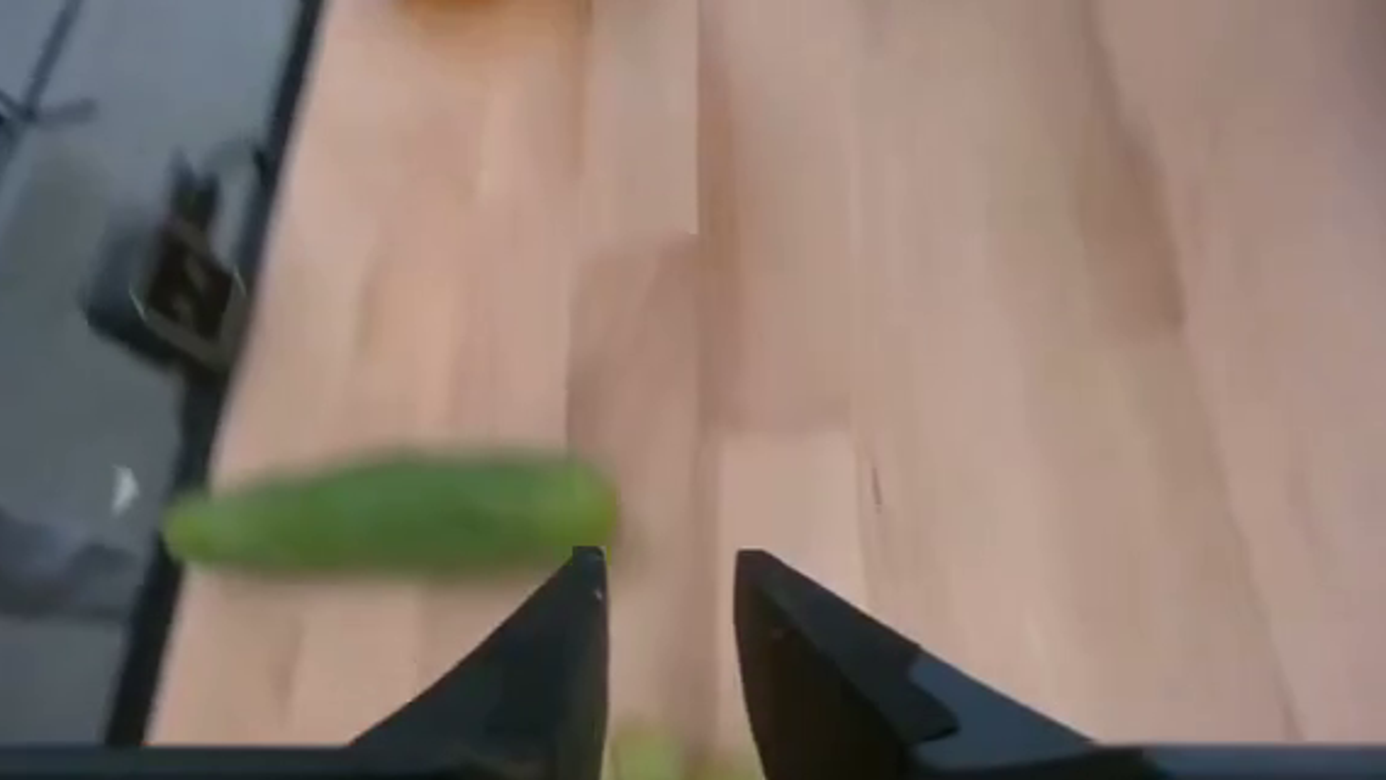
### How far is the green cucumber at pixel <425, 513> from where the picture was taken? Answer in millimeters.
236

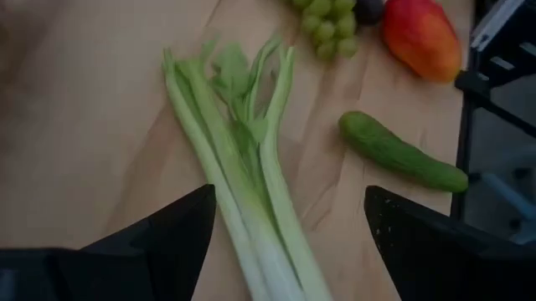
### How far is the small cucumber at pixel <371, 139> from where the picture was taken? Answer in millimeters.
262

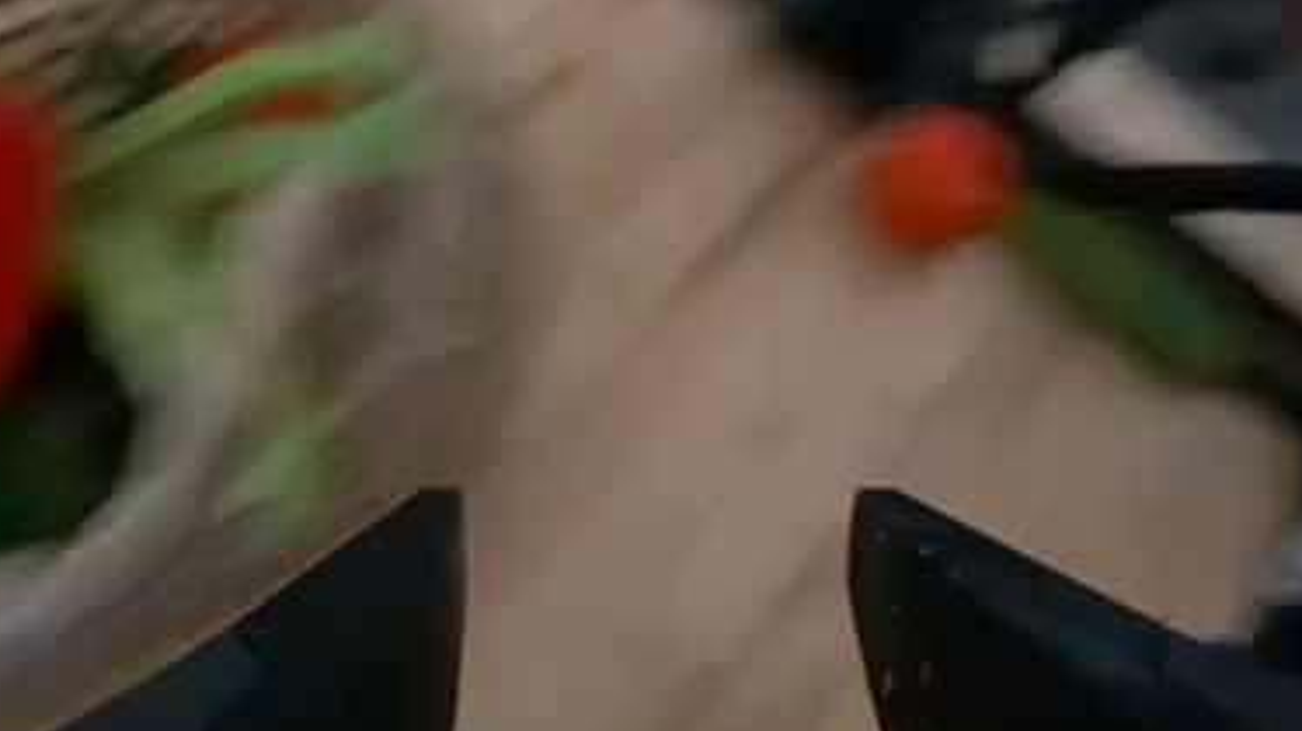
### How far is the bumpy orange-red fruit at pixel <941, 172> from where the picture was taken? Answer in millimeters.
611

